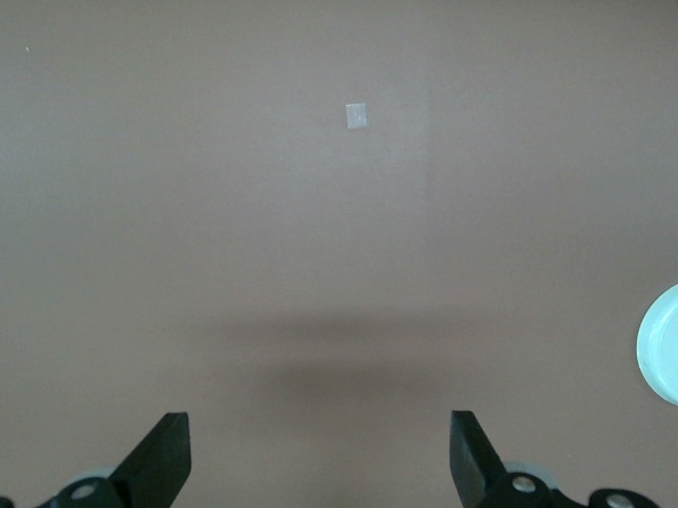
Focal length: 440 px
[INFO] measured depth of the spot at pixel 10,207: 58.2 centimeters
[INFO] viewer distance to the spot at pixel 193,424: 60.5 centimeters
[INFO] sensor-to-spot at pixel 644,188 distance: 55.2 centimeters
[INFO] the spot at pixel 73,466 z-depth: 61.7 centimeters
[INFO] the spot at pixel 421,334 camera depth: 58.1 centimeters
[INFO] camera depth of the spot at pixel 329,228: 57.0 centimeters
[INFO] measured depth of the spot at pixel 51,314: 59.5 centimeters
